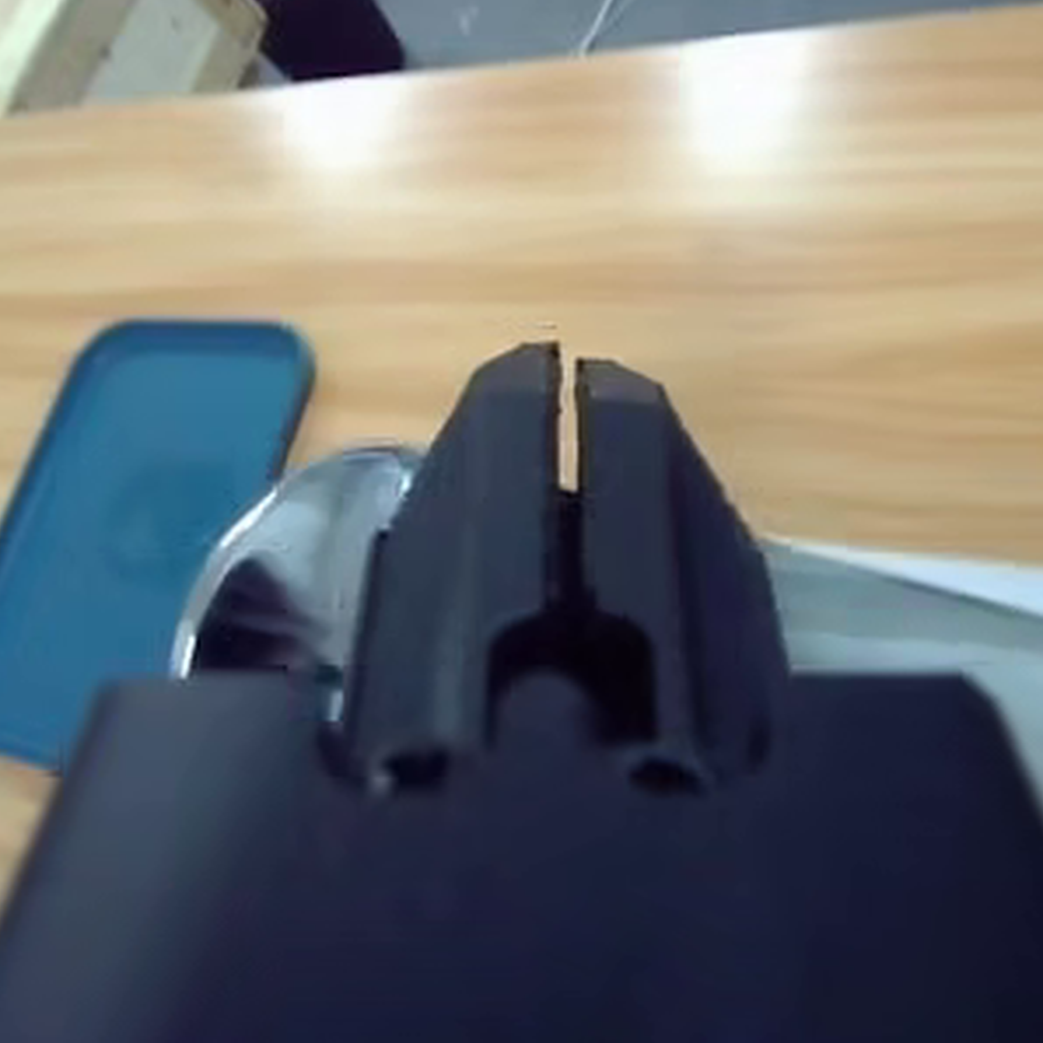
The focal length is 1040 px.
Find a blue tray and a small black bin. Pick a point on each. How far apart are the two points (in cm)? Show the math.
Blue tray: pixel (166, 439), depth ≈ 54.2 cm
Small black bin: pixel (327, 26), depth ≈ 160.7 cm
Gap in the image plane ≈ 64.9 cm
Depth gap = 160.7 - 54.2 = 106.5 cm
Straight-line distance = sqrt(gap in the image plane^2 + depth gap^2) = sqrt(64.9^2 + 106.5^2) = 124.7 cm
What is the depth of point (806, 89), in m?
0.47
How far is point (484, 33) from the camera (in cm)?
174.3
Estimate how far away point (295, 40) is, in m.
1.57
